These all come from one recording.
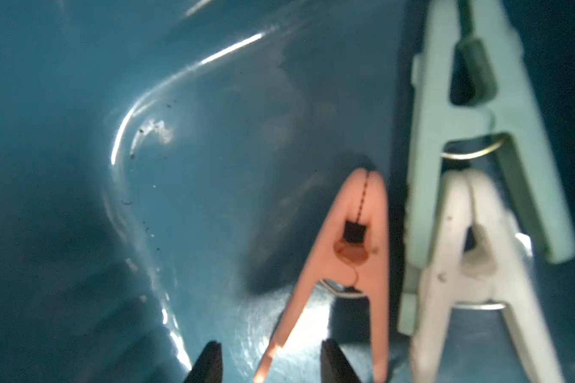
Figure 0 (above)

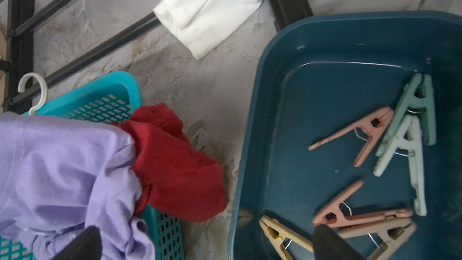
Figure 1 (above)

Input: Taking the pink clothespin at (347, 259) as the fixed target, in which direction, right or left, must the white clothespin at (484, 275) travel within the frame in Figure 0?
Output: left
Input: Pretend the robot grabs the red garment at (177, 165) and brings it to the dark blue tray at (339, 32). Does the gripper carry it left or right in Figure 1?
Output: right
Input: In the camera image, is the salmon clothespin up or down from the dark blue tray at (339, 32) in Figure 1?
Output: down
